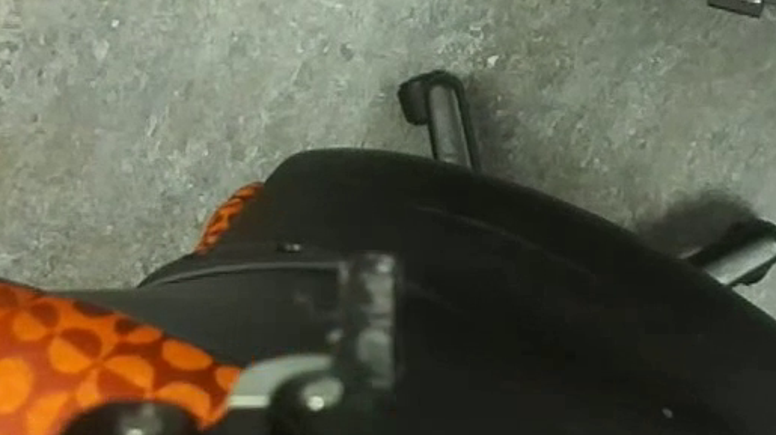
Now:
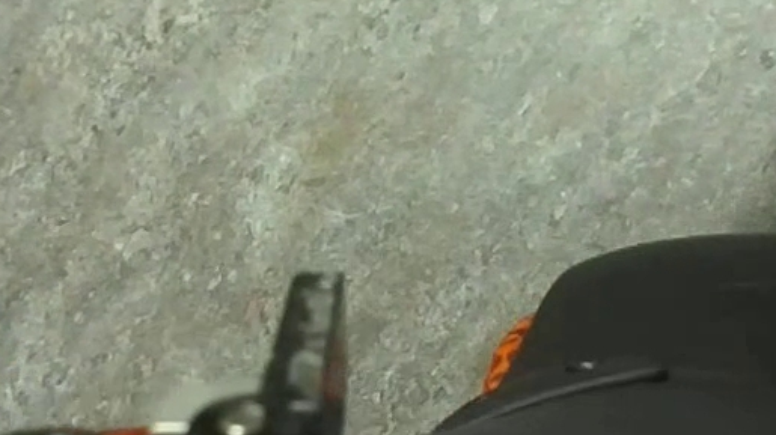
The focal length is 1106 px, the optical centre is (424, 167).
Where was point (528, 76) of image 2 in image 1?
[149, 99]
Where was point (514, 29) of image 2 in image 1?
[128, 59]
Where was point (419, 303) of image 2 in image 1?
hidden
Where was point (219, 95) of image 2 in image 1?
out of view
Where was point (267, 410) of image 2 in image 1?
on the gripper
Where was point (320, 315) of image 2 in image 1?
on the gripper
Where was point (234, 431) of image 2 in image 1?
on the gripper
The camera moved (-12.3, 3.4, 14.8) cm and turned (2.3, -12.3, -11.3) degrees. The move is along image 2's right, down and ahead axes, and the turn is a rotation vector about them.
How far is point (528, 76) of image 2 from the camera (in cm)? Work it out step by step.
Same point in image 1: (149, 99)
Lens distortion: small
Without the rotation = (149, 99) rotated by (-2.3, 12.3, 11.3) degrees = (404, 117)
Shift in x = 404 - 528 = -124 px
Pixels from centre = 404 - 424 = -20 px
Depth = (focal length · move right - pixels from centre · move ahead) / shift = (1106 · (-12.3) - (-20) · 14.8) / (-124) = (-13603.8 - (-296)) / (-124) = -13307.8 / (-124) = 107.3 cm
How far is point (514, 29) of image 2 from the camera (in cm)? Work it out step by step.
Same point in image 1: (128, 59)
Lens distortion: small
Without the rotation = (128, 59) rotated by (-2.3, 12.3, 11.3) degrees = (393, 75)
Shift in x = 393 - 514 = -121 px
Pixels from centre = 393 - 424 = -31 px
Depth = (focal length · move right - pixels from centre · move ahead) / shift = (1106 · (-12.3) - (-31) · 14.8) / (-121) = (-13603.8 - (-458.8)) / (-121) = -13145 / (-121) = 108.6 cm
